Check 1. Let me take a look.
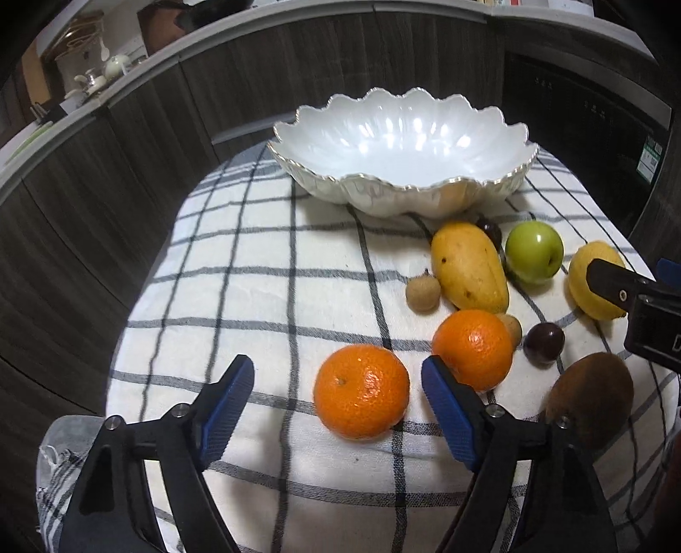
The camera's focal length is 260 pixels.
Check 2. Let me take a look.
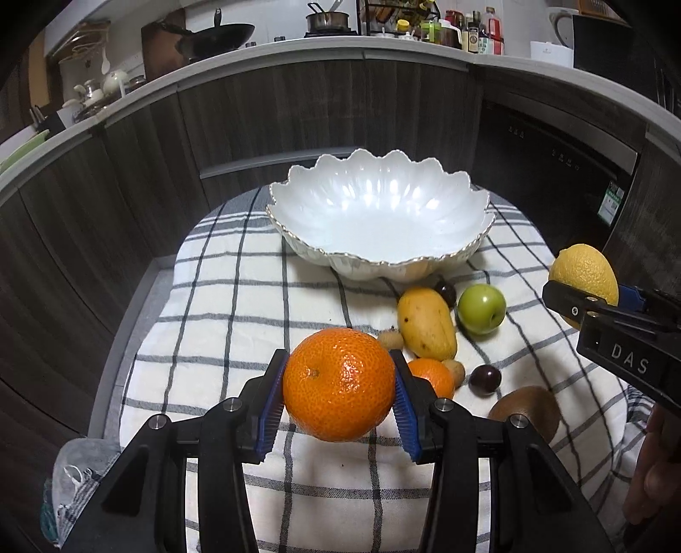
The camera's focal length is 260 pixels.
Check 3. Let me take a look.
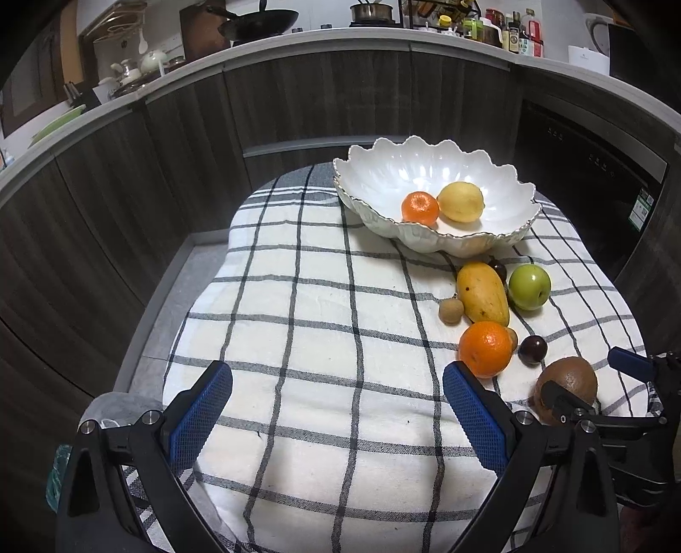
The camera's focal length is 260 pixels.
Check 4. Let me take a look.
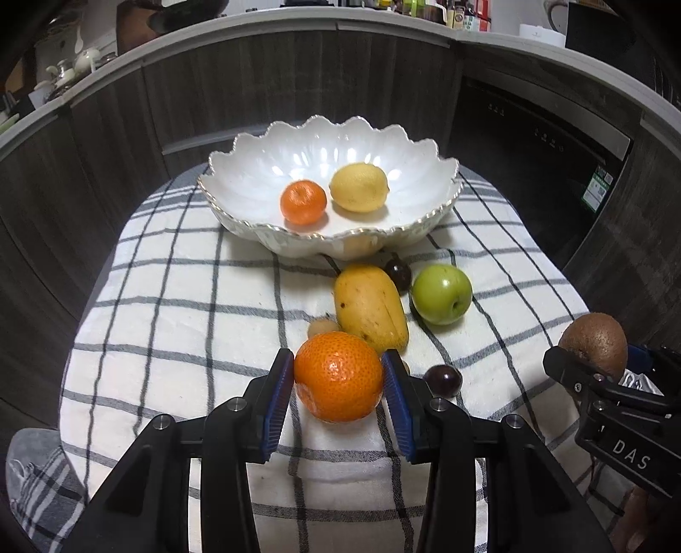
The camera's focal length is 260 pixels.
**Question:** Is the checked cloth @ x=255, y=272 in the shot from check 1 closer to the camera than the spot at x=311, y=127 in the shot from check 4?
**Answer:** yep

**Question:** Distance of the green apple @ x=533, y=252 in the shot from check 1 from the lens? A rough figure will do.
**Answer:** 14 centimeters

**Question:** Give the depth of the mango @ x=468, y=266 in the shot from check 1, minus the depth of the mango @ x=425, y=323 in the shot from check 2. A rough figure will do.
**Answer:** -6 centimeters

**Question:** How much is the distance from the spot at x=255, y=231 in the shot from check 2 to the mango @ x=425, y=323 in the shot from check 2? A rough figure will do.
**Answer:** 28 centimeters

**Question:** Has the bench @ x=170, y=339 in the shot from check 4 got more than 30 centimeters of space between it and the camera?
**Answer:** nope

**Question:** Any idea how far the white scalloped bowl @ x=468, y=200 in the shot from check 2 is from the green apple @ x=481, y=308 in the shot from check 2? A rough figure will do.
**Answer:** 19 centimeters

